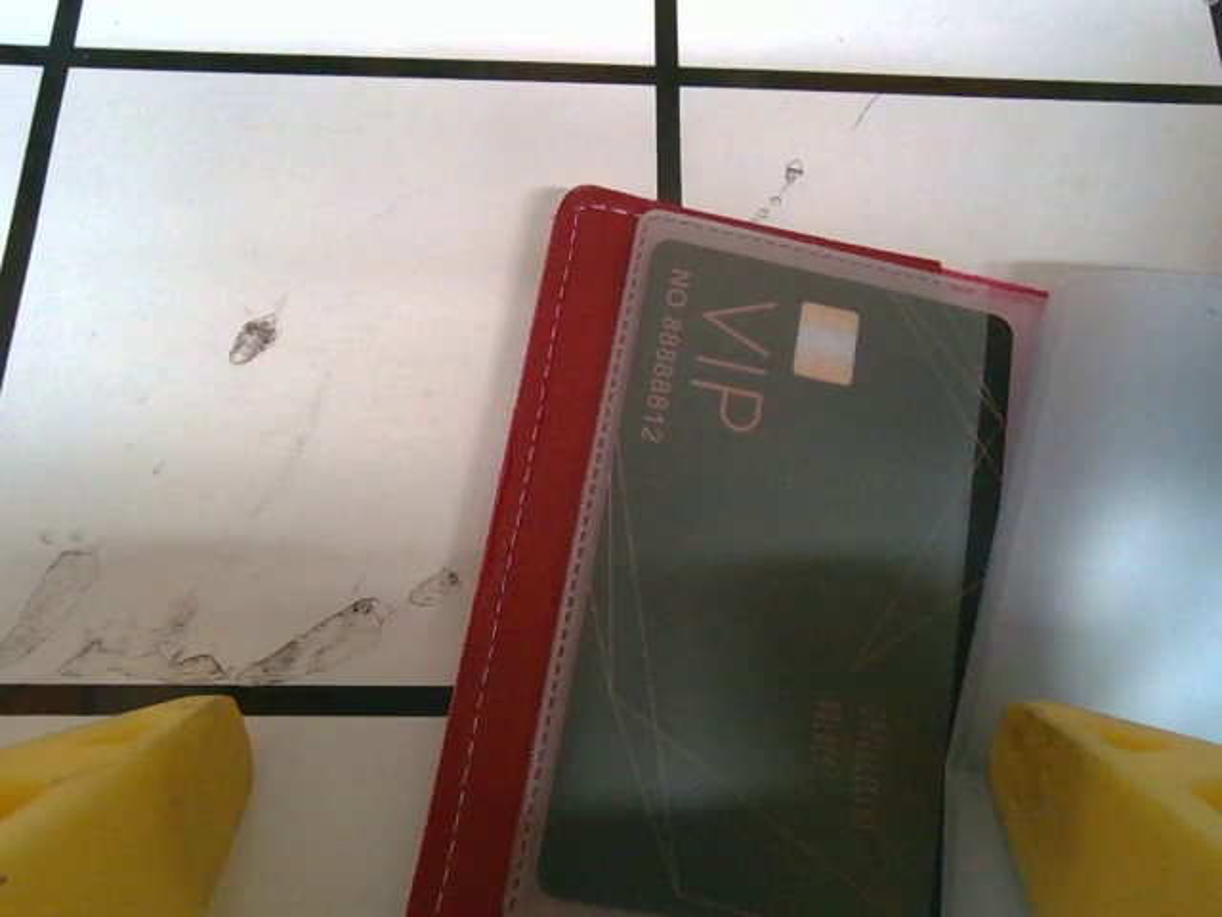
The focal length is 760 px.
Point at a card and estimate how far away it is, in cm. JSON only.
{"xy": [783, 612], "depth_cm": 9.7}
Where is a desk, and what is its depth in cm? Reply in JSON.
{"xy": [325, 230], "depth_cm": 11.7}
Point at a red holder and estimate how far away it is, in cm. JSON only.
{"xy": [520, 574], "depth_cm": 9.7}
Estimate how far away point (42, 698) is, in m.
0.099
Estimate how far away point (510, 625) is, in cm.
9.6
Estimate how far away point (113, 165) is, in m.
0.118
